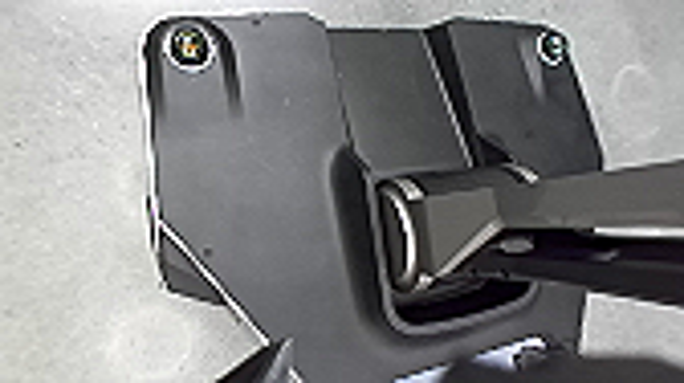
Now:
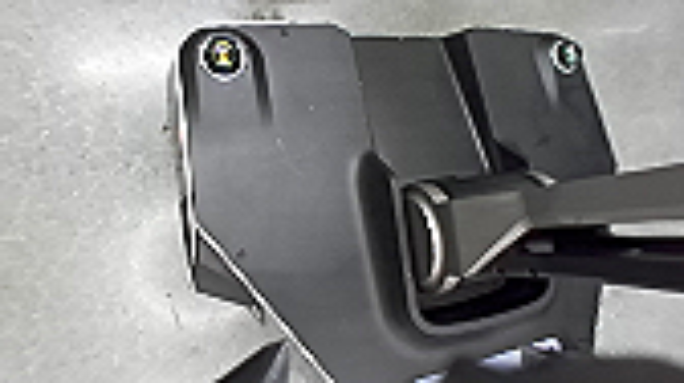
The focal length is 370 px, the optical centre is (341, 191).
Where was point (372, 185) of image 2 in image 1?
[347, 181]
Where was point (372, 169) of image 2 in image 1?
[347, 164]
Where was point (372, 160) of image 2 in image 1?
[348, 156]
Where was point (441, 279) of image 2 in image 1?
[416, 278]
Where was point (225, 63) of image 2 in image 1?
[193, 54]
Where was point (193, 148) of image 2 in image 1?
[156, 142]
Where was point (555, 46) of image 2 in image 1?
[540, 38]
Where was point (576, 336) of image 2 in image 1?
[560, 336]
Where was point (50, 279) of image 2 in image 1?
[22, 280]
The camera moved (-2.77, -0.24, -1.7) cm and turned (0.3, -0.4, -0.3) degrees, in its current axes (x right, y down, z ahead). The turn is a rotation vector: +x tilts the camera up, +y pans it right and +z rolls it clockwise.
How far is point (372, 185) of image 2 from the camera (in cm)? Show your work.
Match in image 1: (347, 181)
Lens distortion: small
Corrected for the turn = (347, 181) rotated by (-0.3, 0.4, 0.3) degrees = (350, 183)
Disparity in x = 350 − 372 = -22 px
Pixels from centre = 350 − 341 = 9 px
Depth = (focal length × move right − pixels from centre × move ahead) ÷ disparity = (370 × (-2.77) − 9 × (-1.7)) ÷ (-22) = (-1024.9 − (-15.3)) ÷ (-22) = -1009.6 ÷ (-22) = 45.9 cm
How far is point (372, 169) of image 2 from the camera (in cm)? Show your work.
Match in image 1: (347, 164)
Lens distortion: small
Corrected for the turn = (347, 164) rotated by (-0.3, 0.4, 0.3) degrees = (350, 166)
Disparity in x = 350 − 372 = -22 px
Pixels from centre = 350 − 341 = 9 px
Depth = (focal length × move right − pixels from centre × move ahead) ÷ disparity = (370 × (-2.77) − 9 × (-1.7)) ÷ (-22) = (-1024.9 − (-15.3)) ÷ (-22) = -1009.6 ÷ (-22) = 45.9 cm
